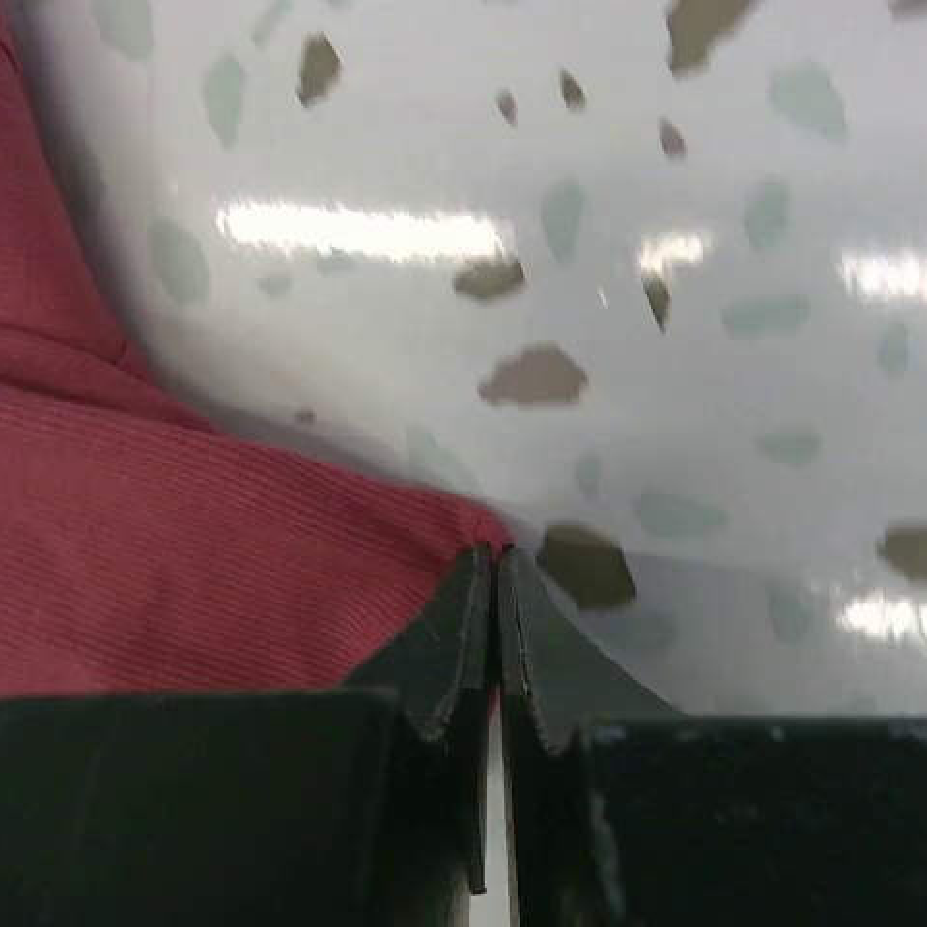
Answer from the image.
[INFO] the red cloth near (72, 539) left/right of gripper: left
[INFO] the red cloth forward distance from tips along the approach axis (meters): 0.012
